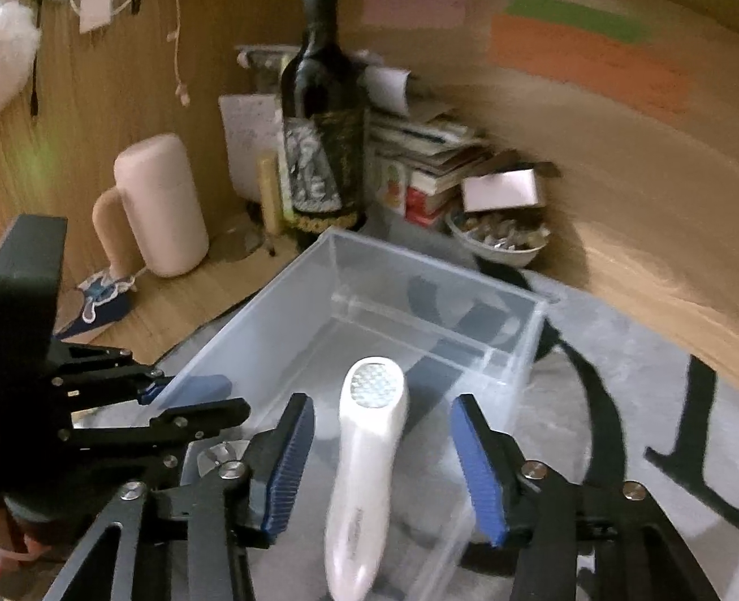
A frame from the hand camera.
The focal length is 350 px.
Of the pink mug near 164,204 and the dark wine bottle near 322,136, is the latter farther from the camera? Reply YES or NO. NO
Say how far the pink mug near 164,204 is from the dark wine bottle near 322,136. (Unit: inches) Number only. 6.4
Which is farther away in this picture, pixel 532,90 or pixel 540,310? pixel 532,90
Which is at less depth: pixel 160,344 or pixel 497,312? pixel 497,312
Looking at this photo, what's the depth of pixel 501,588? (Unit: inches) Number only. 4.9
